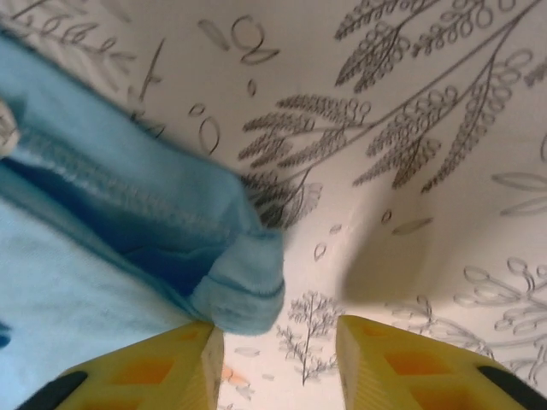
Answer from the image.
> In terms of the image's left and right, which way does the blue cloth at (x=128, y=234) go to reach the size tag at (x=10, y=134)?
Left.
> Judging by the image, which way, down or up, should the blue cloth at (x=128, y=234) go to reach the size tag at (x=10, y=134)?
Up.
